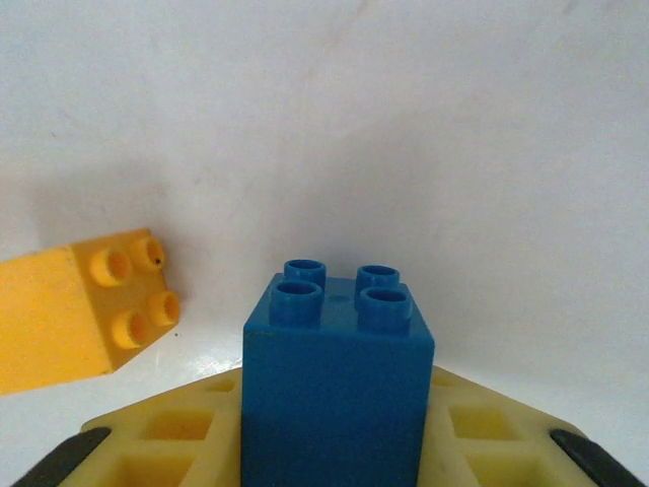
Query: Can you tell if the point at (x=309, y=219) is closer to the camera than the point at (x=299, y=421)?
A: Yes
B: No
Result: B
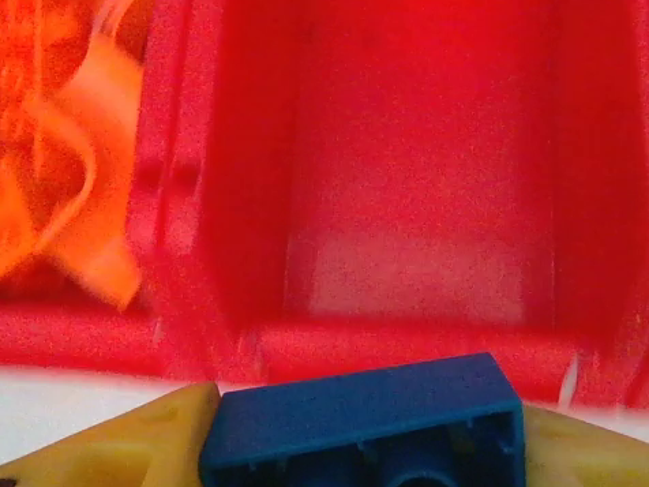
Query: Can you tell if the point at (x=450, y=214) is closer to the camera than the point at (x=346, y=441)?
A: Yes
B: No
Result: B
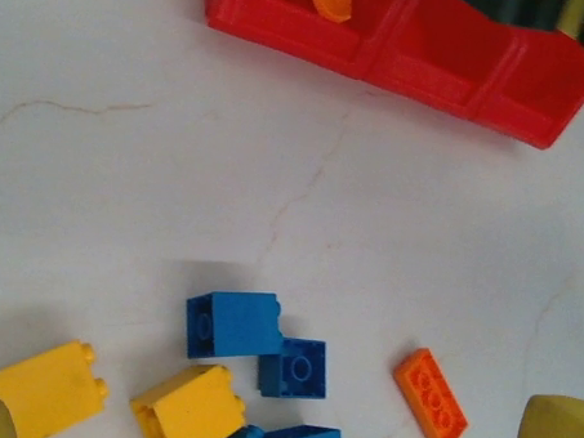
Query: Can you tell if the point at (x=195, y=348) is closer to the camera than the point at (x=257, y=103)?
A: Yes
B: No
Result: A
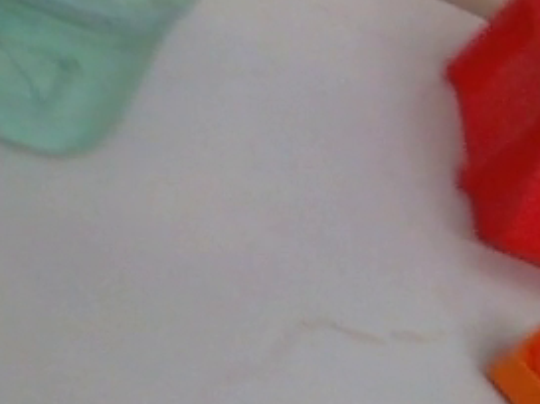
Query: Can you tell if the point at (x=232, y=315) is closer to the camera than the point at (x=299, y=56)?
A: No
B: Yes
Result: B
